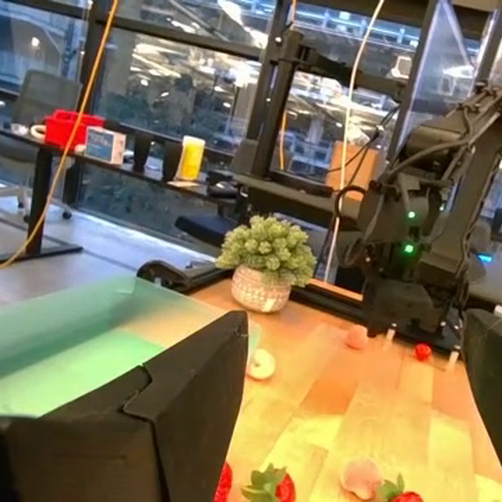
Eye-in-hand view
The remaining forward travel before the fingers are even with the translucent teal tub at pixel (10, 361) is 25 cm.
For the fingers to line up with the translucent teal tub, the hand should shift 28 cm left.
To bring the jaws onto the translucent teal tub vertically in the wrist view, the gripper should travel 17 cm down.
